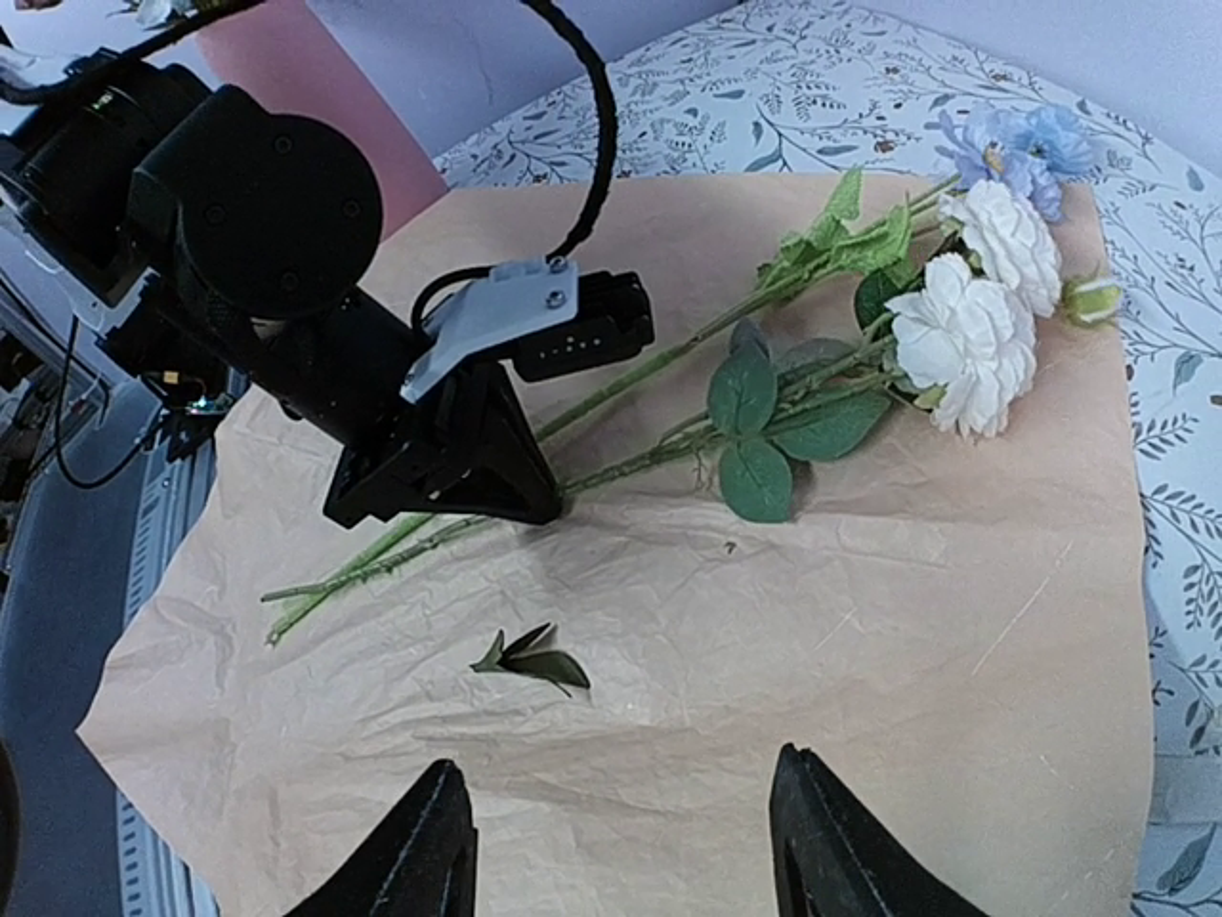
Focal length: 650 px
In the image, the pink vase is, relative to the green leaf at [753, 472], on the left.
The pink vase, when compared with the paper at [940, 631] in the photo, sits on the left.
Judged by distance to the camera, the pink vase versus the paper at [940, 631] is farther.
The way the pink vase must go, vertically in the frame, to land at the green leaf is down.
Along the image's vertical axis, the green leaf is displaced from the paper at [940, 631] in this direction: up.
